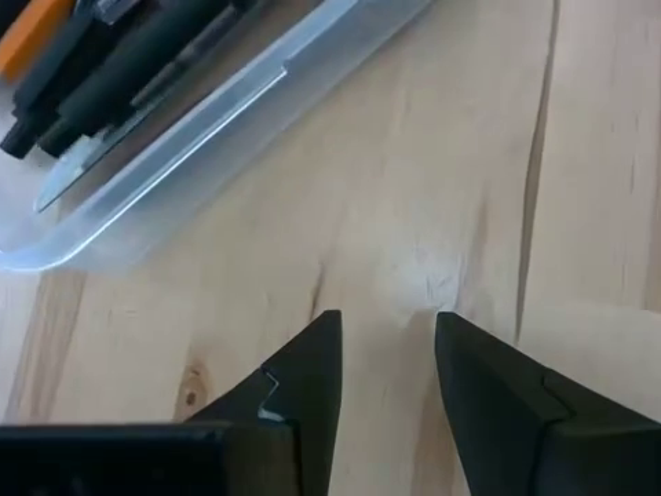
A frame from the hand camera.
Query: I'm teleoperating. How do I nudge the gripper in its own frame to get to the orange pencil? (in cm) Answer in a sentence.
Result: The arm brings its fingertips to the orange pencil by translating the gripper 10cm left, 7cm up and 4cm forward.
